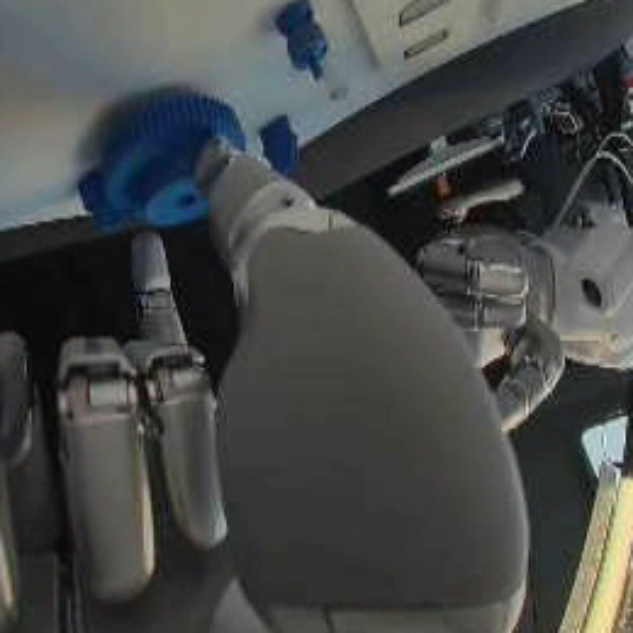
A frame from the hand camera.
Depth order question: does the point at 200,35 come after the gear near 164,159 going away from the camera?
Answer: no
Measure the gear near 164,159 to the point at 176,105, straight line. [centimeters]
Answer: approx. 1.7 cm
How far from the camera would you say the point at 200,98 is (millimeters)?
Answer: approx. 106 mm
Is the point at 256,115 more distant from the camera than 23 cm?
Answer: no
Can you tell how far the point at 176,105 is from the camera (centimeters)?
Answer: approx. 10.0 cm
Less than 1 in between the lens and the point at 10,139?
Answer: no
